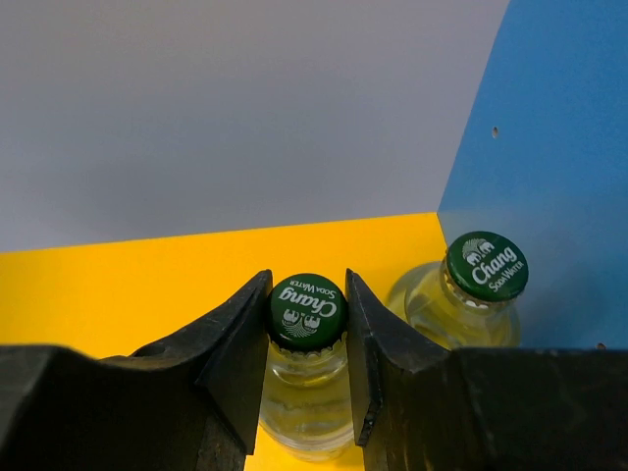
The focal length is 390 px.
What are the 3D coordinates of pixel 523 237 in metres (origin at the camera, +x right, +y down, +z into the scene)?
(0.108, 0.002, 0.205)

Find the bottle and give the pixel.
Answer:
(304,407)

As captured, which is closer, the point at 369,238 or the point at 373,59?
the point at 369,238

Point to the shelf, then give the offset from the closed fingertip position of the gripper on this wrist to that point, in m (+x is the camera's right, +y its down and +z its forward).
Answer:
[510,128], offset (0.108, -0.076, 0.059)

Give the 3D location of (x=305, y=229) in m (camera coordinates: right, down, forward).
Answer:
(-0.015, -0.004, 0.343)

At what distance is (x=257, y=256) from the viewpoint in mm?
330

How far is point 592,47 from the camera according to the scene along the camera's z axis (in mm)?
142

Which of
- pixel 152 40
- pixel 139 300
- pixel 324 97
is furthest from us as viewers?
pixel 324 97

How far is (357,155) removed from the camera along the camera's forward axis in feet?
1.519

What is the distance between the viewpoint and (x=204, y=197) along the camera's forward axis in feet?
1.661

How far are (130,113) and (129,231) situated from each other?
215 millimetres

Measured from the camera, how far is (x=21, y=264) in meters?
0.336

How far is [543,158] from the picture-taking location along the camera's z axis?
0.181 meters

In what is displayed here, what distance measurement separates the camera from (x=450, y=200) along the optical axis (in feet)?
1.015

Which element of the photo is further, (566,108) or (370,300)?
(566,108)

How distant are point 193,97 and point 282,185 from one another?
158 mm

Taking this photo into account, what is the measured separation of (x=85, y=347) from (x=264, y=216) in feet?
0.965

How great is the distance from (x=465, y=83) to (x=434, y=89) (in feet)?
0.105

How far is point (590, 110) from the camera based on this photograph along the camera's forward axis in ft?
0.482
